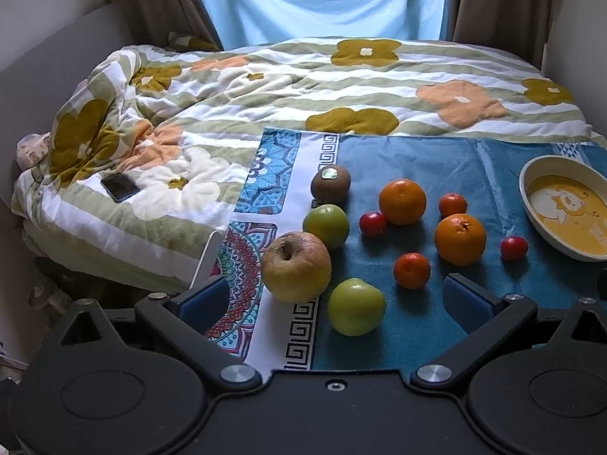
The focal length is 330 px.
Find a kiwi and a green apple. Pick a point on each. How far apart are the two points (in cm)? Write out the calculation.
Kiwi: at (330, 183), depth ~ 42.6 cm
Green apple: at (355, 305), depth ~ 29.7 cm
Gap across the image ~ 12.0 cm
Depth gap = 42.6 - 29.7 = 12.9 cm
Total distance = sqrt(gap across the image**2 + depth gap**2) = sqrt(12.0**2 + 12.9**2) = 17.6 cm
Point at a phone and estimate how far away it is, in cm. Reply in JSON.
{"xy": [117, 183], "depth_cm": 78.7}
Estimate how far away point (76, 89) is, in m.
0.90
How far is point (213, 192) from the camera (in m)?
0.75
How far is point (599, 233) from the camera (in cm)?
37.3
